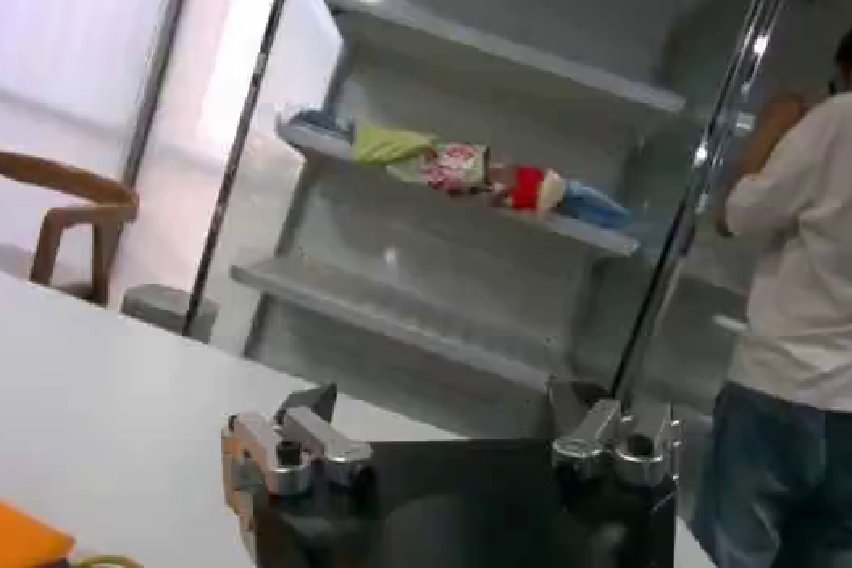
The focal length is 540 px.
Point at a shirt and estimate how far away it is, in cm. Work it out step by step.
Location: (841, 344)
Endpoints: (835, 99), (835, 410)
Span in pixels = 410 - 99 = 311 px
Physical span ≈ 57.9 cm
Distance from the camera = focal length * physical span / span in pixels = 540 * 57.9 / 311 = 100.5 cm
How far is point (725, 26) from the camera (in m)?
1.146
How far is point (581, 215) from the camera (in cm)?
124.5
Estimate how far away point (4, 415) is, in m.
0.349
